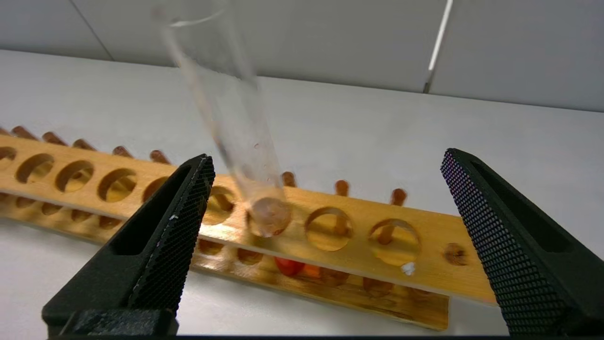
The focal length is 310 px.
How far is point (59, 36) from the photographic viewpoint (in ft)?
1.293

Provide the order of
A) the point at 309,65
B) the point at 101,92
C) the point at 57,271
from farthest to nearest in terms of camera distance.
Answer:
1. the point at 101,92
2. the point at 309,65
3. the point at 57,271

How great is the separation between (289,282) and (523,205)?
0.149 metres

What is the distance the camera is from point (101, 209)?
0.160 metres

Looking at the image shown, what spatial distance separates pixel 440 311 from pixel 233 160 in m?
0.160

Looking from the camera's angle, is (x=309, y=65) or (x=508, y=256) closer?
(x=508, y=256)

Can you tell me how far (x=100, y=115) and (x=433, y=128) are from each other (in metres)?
0.349

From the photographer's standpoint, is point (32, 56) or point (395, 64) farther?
point (32, 56)

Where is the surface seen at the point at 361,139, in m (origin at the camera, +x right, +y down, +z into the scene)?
(0.052, -0.031, 0.283)

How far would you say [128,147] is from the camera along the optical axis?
1.002 feet

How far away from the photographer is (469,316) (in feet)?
0.632

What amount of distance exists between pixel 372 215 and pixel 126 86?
13.74 inches

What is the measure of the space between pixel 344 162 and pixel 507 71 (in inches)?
6.46

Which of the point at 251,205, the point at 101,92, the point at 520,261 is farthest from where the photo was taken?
the point at 101,92

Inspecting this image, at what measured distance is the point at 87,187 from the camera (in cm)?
16.8

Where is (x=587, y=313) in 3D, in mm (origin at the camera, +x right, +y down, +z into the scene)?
(57, 28, 61)

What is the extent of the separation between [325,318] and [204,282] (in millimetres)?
90

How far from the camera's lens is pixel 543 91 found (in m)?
0.275

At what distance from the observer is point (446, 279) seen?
0.125 meters

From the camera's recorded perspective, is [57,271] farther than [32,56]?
No

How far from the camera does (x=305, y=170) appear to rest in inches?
10.51

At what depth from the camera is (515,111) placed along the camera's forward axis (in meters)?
0.285

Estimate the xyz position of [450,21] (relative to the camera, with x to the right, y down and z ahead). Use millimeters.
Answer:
(119, -123, 247)
